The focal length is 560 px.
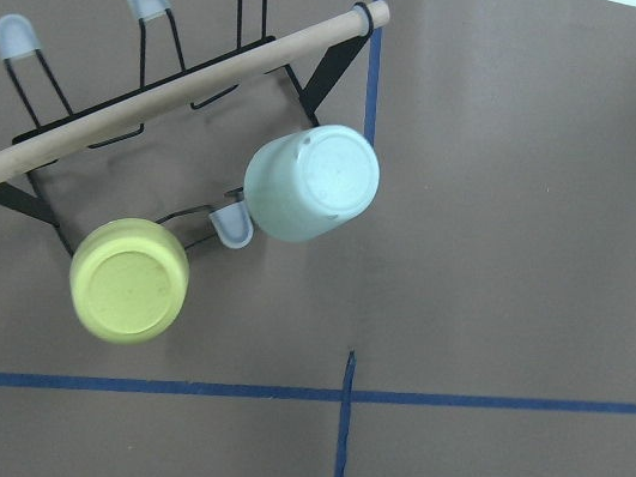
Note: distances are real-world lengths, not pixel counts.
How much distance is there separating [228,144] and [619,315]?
0.411m

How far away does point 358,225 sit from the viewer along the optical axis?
1.629ft

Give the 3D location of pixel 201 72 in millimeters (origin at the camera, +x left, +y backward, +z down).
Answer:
(62, -297, -89)

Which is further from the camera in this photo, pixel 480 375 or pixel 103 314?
pixel 480 375

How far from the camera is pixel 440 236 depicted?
514 millimetres

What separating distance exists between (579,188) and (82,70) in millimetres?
468

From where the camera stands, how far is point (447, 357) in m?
0.508

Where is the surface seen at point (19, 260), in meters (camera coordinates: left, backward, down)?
(0.232, -0.427, 0.017)

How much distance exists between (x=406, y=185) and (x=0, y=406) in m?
0.379

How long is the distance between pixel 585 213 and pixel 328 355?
28.9 cm

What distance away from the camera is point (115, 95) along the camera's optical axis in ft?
1.483

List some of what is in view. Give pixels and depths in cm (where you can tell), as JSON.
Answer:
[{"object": "yellow cup", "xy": [129, 278], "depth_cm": 29.4}, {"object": "black wire rack", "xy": [126, 137]}, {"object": "wooden rod", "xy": [162, 97], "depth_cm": 28.8}, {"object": "green cup", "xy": [312, 183], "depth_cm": 33.4}]

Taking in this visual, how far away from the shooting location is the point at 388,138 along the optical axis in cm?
50.9

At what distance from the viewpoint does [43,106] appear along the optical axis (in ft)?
1.437

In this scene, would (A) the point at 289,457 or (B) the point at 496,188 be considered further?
(B) the point at 496,188

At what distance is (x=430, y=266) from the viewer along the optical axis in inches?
20.08

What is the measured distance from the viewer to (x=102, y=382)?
17.15 inches

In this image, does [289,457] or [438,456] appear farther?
[438,456]
